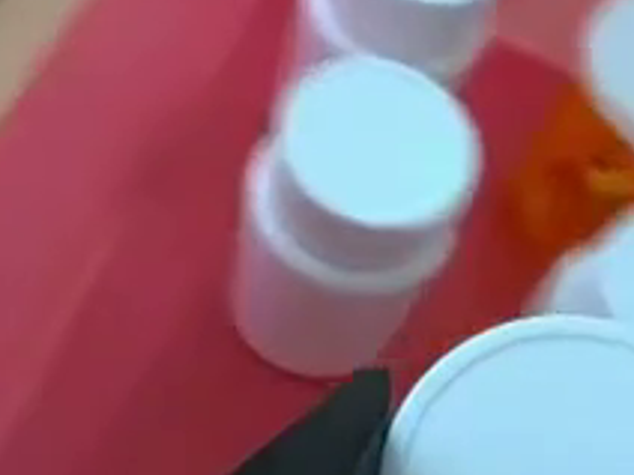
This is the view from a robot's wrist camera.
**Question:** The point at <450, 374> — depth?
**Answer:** 9.1 centimetres.

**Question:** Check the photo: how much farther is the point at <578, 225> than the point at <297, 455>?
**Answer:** 14.3 centimetres.

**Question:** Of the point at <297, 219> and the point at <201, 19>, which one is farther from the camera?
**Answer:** The point at <201, 19>.

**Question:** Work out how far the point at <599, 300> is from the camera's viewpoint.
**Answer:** 16.9 centimetres.

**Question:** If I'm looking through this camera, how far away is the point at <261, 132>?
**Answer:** 25.6 centimetres.

